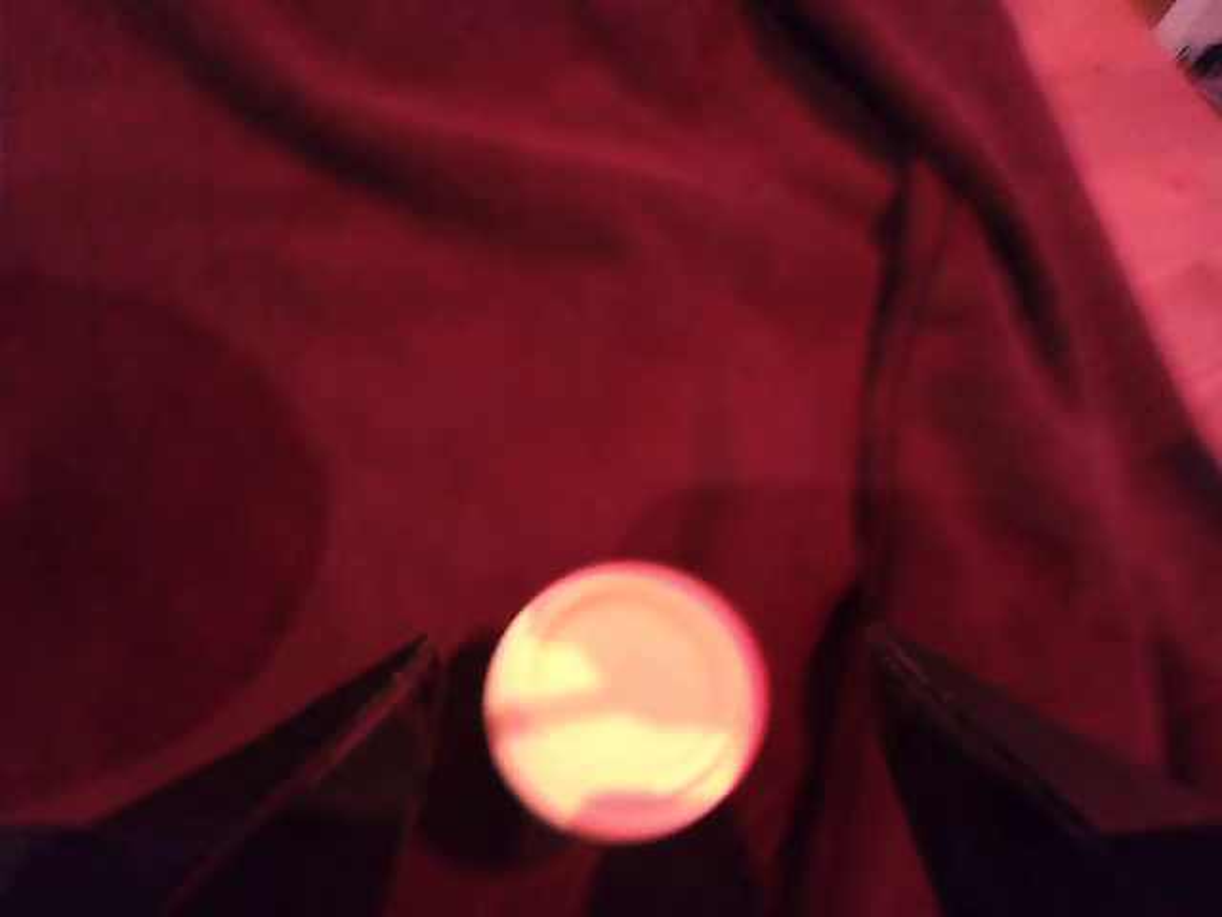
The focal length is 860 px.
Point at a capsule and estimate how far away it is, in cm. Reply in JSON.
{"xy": [627, 702], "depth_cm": 11.2}
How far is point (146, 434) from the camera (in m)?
0.14
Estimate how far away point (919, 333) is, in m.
0.21
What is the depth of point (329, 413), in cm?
15.6
